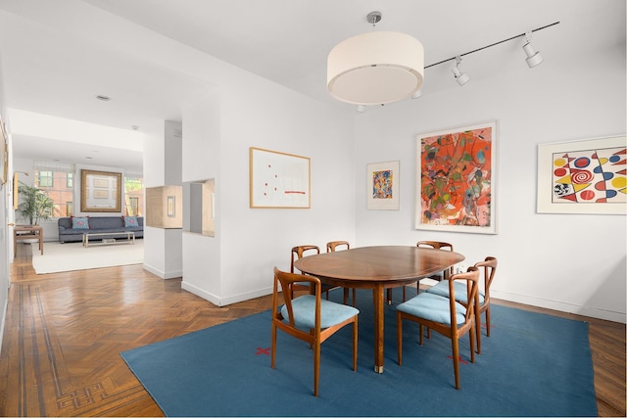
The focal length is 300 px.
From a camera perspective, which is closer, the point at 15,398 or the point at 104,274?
the point at 15,398

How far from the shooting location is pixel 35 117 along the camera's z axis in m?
5.80

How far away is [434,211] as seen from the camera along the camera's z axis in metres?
4.00

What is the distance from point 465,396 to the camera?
5.62ft

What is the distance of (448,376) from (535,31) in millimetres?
3023

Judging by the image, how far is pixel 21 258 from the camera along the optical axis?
20.3ft

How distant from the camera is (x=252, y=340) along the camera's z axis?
244 centimetres

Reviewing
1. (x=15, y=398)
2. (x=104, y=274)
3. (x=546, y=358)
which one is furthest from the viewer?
(x=104, y=274)

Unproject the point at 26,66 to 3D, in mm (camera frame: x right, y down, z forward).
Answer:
(-2805, -1400, 2889)

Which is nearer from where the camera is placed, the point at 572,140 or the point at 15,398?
the point at 15,398

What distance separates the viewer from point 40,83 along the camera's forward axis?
3.28 meters

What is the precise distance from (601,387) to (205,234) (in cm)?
365

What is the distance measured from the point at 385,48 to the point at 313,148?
2.57 m

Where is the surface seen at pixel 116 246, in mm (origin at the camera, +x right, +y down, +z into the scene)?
(-5529, 1043, 8266)

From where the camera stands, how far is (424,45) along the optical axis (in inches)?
116

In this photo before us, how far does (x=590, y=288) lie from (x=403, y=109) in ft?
9.94

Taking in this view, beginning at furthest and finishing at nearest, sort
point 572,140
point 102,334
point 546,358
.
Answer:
point 572,140 → point 102,334 → point 546,358

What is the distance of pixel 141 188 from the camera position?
11.1 m

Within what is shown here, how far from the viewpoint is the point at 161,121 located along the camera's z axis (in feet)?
15.1

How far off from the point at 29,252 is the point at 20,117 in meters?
3.44

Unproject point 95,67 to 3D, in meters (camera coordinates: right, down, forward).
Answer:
(-2.12, -1.38, 2.87)

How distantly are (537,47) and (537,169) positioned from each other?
1.24 m

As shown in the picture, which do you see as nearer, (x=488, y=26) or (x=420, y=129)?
(x=488, y=26)
